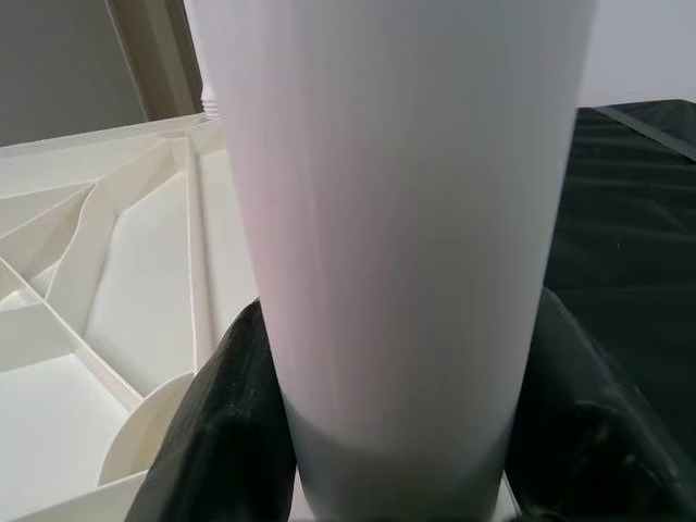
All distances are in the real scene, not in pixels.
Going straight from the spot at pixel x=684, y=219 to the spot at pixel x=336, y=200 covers 35.0 cm.
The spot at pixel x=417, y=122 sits 4.8 cm from the camera.
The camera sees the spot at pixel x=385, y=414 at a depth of 5.5 cm.
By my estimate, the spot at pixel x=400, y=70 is 4.5 cm from the camera.
